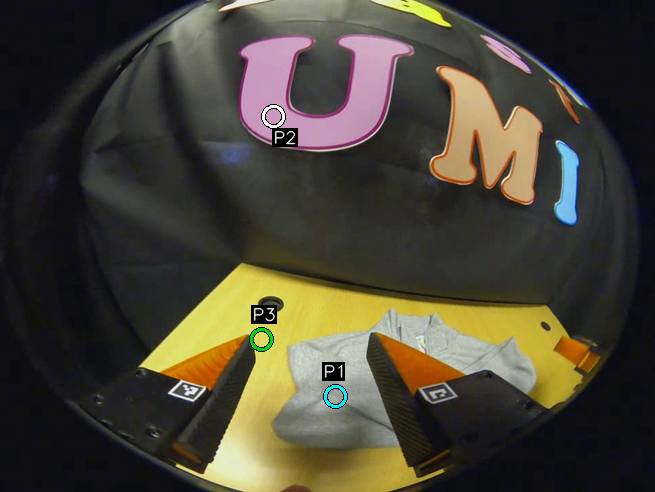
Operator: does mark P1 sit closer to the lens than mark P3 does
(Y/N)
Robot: Y.
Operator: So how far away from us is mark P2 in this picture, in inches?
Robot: The depth of mark P2 is 11.3 inches.
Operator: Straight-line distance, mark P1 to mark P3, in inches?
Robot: As the crow flies, mark P1 to mark P3 is 6.8 inches.
